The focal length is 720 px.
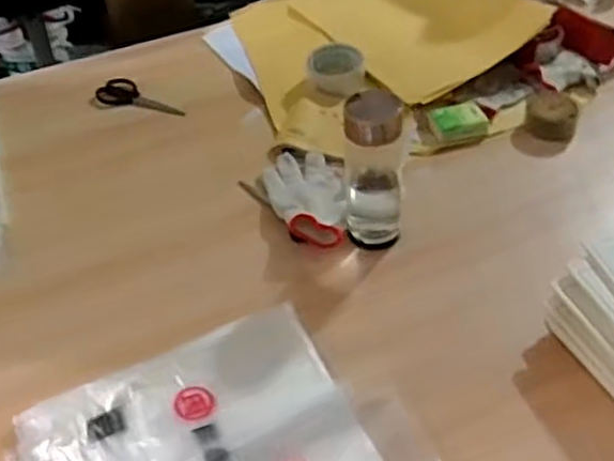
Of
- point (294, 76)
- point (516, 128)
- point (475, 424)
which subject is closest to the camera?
point (475, 424)

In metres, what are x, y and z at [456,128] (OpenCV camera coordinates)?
(0.206, -0.140, 0.990)

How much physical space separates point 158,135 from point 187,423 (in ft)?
1.685

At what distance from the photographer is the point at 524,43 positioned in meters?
1.034

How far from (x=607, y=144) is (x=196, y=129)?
58.9 cm

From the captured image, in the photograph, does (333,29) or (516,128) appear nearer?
(516,128)

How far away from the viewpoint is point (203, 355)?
761mm

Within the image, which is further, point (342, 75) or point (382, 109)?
point (342, 75)

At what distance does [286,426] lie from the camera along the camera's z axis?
693mm

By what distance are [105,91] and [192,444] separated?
0.660m

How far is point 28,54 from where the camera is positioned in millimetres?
2402

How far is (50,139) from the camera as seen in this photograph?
1.077m

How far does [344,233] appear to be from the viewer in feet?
2.847

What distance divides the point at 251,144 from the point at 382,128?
0.320m

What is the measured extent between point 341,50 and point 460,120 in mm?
221

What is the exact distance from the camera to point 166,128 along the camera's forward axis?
1.092 metres

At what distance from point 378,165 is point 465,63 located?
0.315 meters

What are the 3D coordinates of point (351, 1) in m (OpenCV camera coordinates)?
(0.077, -0.396, 1.231)

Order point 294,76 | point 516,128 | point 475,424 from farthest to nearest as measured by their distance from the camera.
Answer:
point 294,76 > point 516,128 > point 475,424

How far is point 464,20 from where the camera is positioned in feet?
3.645

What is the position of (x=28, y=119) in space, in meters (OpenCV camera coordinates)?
(-0.426, -0.170, 1.097)

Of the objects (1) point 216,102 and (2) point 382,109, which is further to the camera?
(1) point 216,102

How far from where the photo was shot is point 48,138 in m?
1.078
